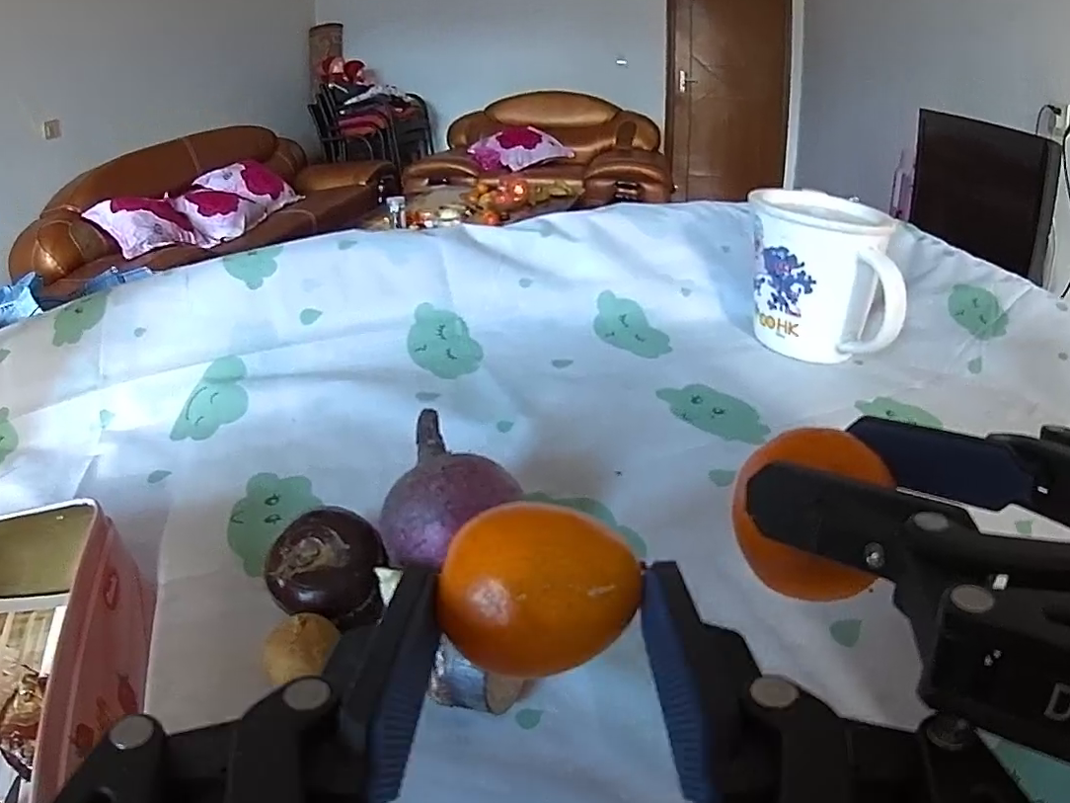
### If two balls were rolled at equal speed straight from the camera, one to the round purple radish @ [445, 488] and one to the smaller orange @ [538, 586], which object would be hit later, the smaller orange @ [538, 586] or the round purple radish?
The round purple radish.

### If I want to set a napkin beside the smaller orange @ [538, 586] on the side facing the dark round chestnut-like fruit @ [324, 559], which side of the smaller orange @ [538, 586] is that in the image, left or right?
Left.

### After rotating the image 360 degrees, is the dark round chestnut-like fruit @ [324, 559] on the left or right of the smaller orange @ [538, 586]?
Left.

